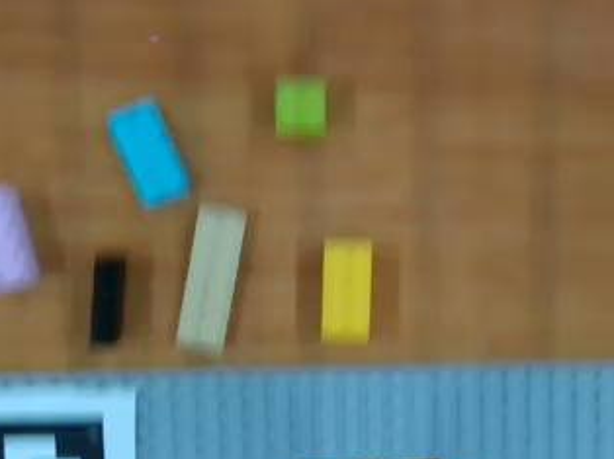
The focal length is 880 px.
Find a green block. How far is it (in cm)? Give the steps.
Pixel: (300, 90)
Edges: (301, 79), (301, 137)
Size in pixels = 137 - 79 = 58 px
Physical size ≈ 1.9 cm
Distance from the camera = focal length × physical size / size in pixels = 880 × 1.9 / 58 = 28.8 cm
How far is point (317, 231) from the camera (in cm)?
29.3
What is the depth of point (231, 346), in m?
0.295
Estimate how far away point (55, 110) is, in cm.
28.8
